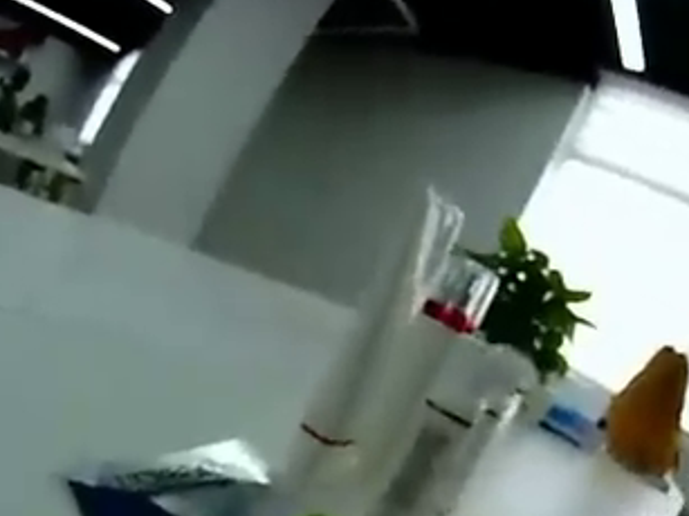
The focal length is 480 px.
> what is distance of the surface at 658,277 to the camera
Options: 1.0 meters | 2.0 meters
2.0 meters
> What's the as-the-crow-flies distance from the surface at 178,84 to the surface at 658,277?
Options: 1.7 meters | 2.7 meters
2.7 meters
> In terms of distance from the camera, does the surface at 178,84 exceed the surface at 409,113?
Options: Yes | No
No
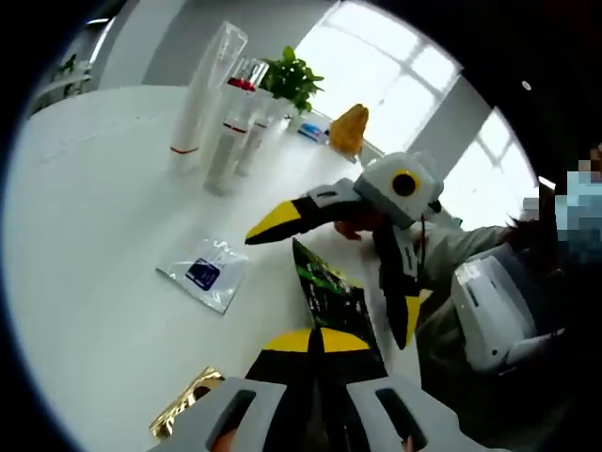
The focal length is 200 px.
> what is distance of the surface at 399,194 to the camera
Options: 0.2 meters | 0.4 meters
0.2 meters
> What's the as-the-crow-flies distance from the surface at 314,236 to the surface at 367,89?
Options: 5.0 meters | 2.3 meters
2.3 meters
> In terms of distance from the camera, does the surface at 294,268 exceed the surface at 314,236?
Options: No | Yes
No
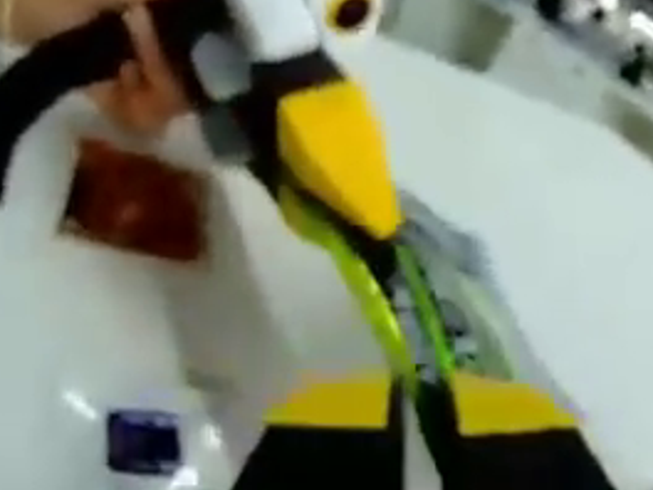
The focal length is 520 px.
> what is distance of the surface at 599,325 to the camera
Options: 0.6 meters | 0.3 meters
0.3 meters
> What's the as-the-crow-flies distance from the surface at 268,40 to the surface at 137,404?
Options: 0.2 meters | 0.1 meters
0.1 meters
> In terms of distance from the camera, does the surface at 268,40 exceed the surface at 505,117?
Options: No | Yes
No
